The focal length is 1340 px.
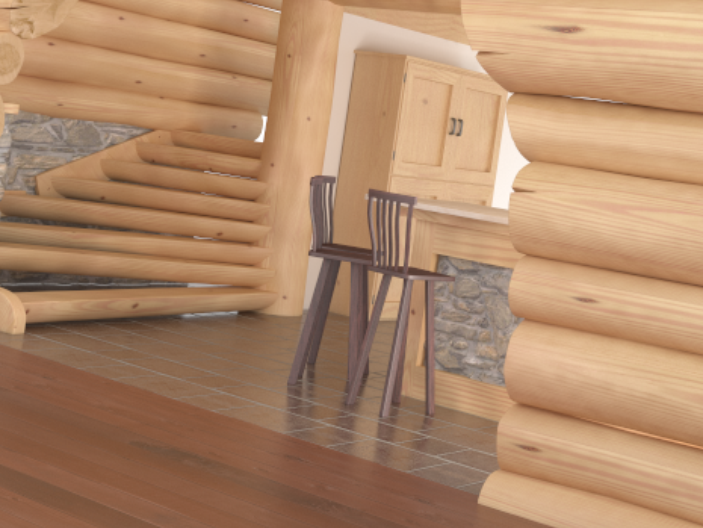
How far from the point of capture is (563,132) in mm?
6312

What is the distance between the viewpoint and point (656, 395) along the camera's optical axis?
5.89 meters

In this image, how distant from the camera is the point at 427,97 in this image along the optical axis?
1228 centimetres

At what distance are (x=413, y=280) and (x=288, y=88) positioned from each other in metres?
3.93

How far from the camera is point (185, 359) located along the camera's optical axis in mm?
9046

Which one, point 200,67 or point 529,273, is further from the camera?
point 200,67

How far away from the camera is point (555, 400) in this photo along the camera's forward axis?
6.26 meters

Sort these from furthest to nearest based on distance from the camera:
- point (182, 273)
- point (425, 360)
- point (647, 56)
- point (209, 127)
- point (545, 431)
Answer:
point (209, 127)
point (182, 273)
point (425, 360)
point (545, 431)
point (647, 56)

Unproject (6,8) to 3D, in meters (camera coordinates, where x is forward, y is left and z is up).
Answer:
(8.92, 2.28, 1.70)

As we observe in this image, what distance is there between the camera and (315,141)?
11681 millimetres

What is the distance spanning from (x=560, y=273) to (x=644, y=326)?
0.50m

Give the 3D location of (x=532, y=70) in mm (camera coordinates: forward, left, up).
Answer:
(6309, -865, 921)

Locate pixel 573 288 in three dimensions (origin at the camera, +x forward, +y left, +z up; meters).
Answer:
(6.19, -1.03, -0.11)

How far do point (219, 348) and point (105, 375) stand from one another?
5.16 ft

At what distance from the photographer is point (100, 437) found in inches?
263

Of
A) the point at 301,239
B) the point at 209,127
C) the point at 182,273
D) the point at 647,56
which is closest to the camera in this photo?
the point at 647,56

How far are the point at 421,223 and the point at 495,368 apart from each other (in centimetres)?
106

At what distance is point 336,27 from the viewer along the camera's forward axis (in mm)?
11585

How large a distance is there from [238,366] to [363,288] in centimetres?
102

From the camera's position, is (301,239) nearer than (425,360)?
No

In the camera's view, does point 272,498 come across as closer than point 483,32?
Yes

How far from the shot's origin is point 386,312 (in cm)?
1227

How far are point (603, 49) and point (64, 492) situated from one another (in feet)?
9.96
